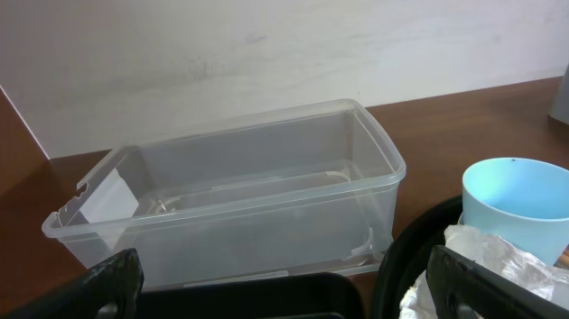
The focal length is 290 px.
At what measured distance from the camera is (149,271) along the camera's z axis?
0.896 ft

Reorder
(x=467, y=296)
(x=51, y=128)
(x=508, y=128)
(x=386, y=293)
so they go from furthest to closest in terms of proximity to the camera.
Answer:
(x=51, y=128), (x=508, y=128), (x=386, y=293), (x=467, y=296)

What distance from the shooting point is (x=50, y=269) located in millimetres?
358

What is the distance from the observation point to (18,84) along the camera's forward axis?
0.583 metres

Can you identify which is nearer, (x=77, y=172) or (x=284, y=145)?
(x=284, y=145)

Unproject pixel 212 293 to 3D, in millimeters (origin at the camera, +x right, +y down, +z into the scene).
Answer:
(-61, 113, 247)

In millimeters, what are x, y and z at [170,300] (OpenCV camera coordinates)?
(-99, 123, 254)

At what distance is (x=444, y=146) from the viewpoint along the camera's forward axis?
0.441 metres

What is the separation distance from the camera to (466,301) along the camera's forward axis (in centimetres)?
7.6

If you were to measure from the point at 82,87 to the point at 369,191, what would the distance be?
61.6 cm

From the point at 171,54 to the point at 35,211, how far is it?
1.160 ft

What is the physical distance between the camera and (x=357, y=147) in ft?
1.291

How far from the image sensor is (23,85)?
0.584 metres

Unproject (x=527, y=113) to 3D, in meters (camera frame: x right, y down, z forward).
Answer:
(0.410, -0.079, 0.486)

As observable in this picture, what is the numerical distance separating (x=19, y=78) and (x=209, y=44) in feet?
1.275

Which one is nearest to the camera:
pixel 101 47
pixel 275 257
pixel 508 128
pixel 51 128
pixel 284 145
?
pixel 275 257

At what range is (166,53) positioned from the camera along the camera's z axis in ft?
1.826

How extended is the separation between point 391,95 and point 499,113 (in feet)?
0.628

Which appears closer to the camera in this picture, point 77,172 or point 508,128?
point 508,128

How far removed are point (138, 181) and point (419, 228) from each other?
35.4 centimetres

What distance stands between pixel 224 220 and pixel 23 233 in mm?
393

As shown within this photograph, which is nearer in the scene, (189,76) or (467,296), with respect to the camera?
(467,296)

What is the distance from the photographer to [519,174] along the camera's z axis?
0.240 m
